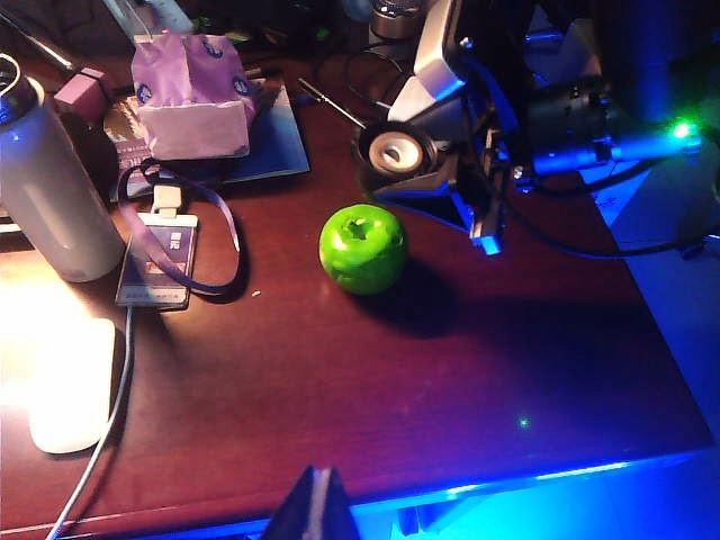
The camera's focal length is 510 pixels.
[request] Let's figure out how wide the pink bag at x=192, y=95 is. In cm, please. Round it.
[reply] 12 cm
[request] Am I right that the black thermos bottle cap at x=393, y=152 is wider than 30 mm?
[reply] yep
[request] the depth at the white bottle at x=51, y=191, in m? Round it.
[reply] 0.38 m
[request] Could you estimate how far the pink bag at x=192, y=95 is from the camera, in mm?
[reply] 489 mm
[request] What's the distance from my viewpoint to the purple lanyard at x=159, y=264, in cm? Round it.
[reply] 48 cm
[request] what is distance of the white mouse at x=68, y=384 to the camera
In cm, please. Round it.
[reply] 41 cm
